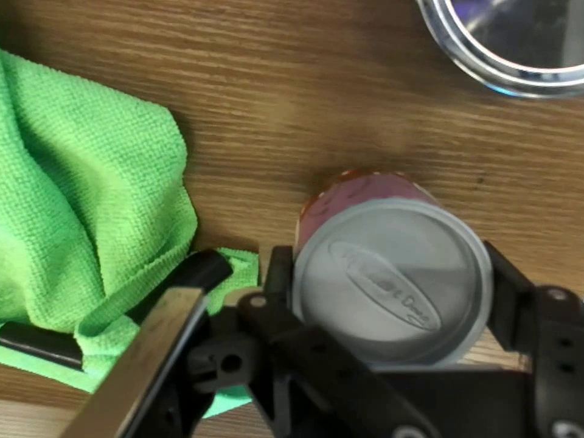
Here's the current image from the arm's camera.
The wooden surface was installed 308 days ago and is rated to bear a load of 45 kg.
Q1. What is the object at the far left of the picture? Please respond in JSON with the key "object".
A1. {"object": "green cloth"}

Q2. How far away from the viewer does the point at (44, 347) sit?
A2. About 227 millimetres.

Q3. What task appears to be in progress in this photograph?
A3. The gripper appears to be picking up or placing a round, lidded container on a wooden surface.

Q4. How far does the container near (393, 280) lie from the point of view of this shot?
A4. About 143 millimetres.

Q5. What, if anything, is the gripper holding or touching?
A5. The gripper is holding a round container with a grey lid.

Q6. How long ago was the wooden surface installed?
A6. 308 days ago

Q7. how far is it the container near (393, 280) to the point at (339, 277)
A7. About 18 millimetres.

